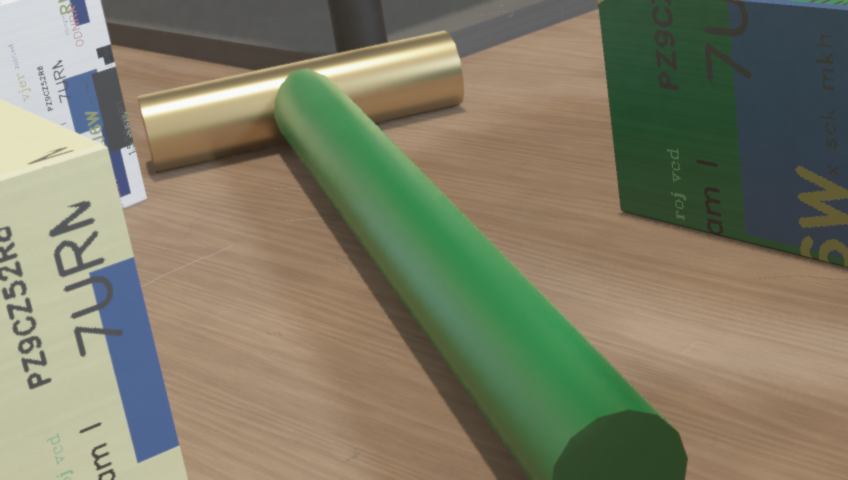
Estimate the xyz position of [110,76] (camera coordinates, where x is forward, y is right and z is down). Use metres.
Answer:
(0.449, -0.098, -0.051)

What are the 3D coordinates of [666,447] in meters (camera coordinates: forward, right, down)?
(0.242, 0.041, 0.035)

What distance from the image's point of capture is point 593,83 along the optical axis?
1.689 ft

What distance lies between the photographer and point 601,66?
1.753 ft

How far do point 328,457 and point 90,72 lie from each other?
0.20 meters

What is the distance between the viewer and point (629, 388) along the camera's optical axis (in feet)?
0.82

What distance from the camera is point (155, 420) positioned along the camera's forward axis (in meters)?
0.26

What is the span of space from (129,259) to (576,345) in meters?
0.08

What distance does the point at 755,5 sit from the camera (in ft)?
1.08

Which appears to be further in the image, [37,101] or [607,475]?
[37,101]

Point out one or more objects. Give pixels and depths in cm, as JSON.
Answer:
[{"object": "hammer", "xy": [430, 249], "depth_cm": 32.1}]

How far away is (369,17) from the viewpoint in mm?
533

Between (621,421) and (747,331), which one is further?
(747,331)

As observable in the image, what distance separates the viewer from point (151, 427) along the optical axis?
26.3 cm

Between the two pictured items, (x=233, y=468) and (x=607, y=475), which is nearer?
(x=607, y=475)

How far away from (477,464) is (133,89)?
1.238ft

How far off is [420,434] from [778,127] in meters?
0.12

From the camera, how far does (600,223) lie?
0.39m
